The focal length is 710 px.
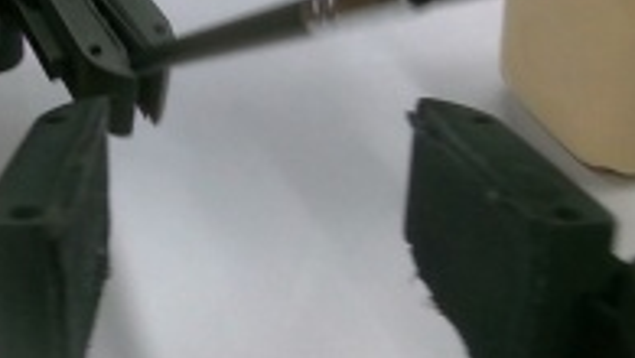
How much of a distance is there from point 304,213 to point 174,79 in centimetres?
12.0

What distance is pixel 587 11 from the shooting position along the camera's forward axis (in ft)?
0.823

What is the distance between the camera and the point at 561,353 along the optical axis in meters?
0.077

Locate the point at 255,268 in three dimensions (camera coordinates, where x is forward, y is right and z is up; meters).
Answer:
(0.269, -0.024, -0.033)

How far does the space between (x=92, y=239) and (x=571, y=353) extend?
0.176 feet

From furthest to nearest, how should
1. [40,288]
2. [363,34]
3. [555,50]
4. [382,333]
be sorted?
[363,34] → [555,50] → [382,333] → [40,288]

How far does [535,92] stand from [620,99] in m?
0.043

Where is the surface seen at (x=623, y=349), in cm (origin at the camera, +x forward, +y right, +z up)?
(6.9, 2.6, -1.5)

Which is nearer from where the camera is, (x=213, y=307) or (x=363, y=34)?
(x=213, y=307)

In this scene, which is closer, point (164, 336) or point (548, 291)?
point (548, 291)

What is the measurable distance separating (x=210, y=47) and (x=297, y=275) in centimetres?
15.1

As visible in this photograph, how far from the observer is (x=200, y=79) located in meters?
0.359

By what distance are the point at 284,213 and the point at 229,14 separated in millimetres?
163

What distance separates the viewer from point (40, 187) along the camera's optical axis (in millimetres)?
77

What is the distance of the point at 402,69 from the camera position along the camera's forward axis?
0.352 metres

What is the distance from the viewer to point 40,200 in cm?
7.3

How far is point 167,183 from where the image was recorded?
11.98 inches

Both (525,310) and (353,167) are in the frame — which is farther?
(353,167)

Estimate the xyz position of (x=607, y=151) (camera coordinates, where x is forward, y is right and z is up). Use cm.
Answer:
(27.8, 10.3, 1.1)

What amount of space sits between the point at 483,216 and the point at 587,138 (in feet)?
0.710

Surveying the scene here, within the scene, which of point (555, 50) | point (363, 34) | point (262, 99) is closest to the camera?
point (555, 50)

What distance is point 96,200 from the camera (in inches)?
3.41

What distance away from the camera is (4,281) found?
7.1 centimetres
